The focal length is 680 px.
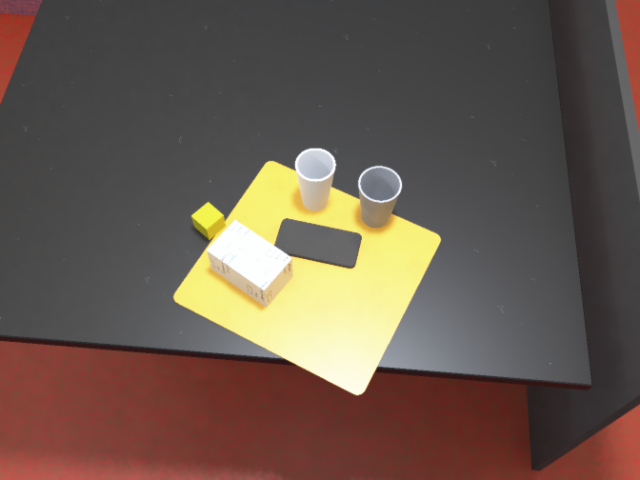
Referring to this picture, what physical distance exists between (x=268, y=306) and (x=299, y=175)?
0.230 meters

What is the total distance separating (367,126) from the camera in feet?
4.474

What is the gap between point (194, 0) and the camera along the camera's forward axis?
1.535m

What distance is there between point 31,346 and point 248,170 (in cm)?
88.1

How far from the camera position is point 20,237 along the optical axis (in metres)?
1.233

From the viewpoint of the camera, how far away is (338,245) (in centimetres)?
121.7

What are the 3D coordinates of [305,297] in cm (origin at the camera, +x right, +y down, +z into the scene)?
(-2.5, 9.9, 117.6)

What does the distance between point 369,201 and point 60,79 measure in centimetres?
72.5

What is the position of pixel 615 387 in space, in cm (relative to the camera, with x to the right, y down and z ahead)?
(51.8, 25.8, 119.3)

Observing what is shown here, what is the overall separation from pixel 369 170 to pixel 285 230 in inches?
7.41

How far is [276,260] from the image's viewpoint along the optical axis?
1.131 meters

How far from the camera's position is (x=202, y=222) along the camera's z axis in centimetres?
120.1

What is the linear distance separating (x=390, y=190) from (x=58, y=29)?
83.3 centimetres

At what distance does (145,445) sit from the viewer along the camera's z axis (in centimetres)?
166.4

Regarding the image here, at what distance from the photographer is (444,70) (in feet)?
4.720

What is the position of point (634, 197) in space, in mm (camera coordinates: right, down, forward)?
(543, -73, 1175)

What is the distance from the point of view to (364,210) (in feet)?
3.951

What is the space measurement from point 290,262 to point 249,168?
0.263 metres
